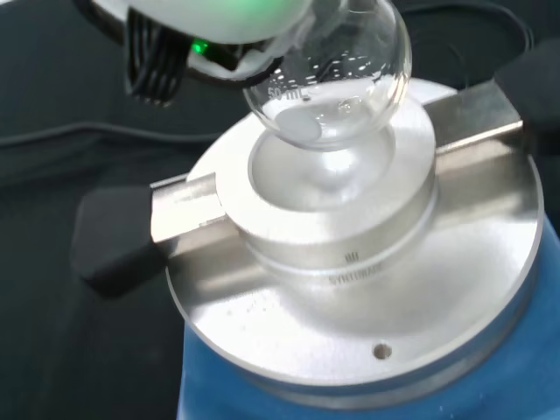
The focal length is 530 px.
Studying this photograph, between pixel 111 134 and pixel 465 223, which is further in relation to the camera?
pixel 111 134

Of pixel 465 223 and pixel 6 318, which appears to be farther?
pixel 6 318

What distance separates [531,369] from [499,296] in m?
0.034

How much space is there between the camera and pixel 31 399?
0.958 ft

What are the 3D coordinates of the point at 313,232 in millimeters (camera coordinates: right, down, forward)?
(10, 7, 167)

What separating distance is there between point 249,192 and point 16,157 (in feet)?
1.059

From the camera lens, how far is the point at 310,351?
171mm

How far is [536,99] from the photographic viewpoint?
173 mm

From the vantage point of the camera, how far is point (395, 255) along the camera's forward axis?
0.177 metres

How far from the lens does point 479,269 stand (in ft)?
0.570

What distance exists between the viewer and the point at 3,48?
1.823 ft

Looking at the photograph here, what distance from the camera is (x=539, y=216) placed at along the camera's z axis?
18.0cm

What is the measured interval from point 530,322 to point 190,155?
258 millimetres

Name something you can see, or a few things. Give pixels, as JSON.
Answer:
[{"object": "small clear round-bottom flask", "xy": [337, 73]}]

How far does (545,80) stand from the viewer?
0.175m

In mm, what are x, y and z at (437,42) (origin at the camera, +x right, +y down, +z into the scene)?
(112, -122, 389)

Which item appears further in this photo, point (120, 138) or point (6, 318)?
point (120, 138)

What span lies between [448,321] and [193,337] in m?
0.108
